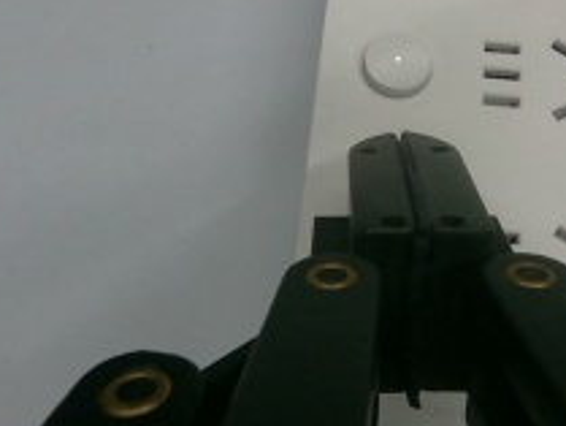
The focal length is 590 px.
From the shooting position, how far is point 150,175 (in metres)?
0.155

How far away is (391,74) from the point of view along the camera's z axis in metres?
0.122

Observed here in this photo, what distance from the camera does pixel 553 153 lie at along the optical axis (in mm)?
115

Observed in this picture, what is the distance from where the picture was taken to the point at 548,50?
0.402 feet

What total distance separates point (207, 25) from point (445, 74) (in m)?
0.074

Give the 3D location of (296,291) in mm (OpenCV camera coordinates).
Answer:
(2, 10, 73)

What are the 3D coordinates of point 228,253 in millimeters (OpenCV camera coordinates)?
(-13, 10, 146)

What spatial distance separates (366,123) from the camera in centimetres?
11.3

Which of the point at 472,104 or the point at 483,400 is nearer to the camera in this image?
the point at 483,400

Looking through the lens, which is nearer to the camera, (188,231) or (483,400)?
(483,400)

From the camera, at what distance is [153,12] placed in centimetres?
17.0

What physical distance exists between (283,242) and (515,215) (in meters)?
0.058

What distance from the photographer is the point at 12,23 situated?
0.174m

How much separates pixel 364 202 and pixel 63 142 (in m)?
0.102

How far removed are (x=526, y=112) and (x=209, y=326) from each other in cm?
8.6

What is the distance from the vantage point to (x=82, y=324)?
0.145 metres

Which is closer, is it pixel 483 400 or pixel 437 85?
pixel 483 400

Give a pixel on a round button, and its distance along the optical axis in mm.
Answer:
(399, 61), 124 mm
